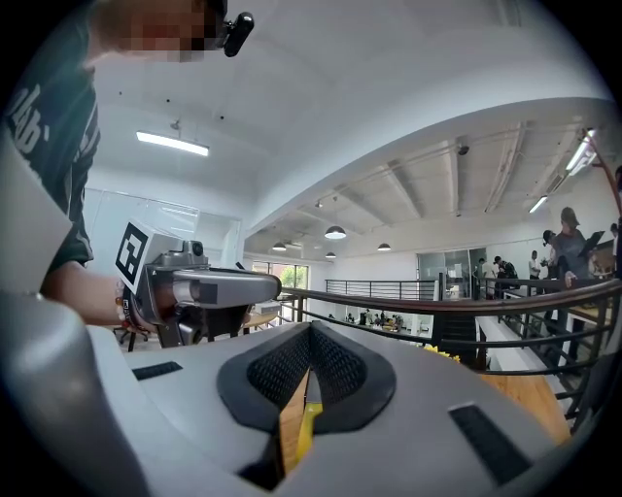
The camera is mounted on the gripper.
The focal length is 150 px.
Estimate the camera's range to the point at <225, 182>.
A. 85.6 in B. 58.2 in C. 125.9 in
C
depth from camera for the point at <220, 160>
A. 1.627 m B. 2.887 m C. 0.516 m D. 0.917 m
B
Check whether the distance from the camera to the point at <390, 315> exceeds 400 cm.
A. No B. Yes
B
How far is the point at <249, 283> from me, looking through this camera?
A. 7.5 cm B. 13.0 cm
B
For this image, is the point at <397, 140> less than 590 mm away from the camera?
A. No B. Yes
A
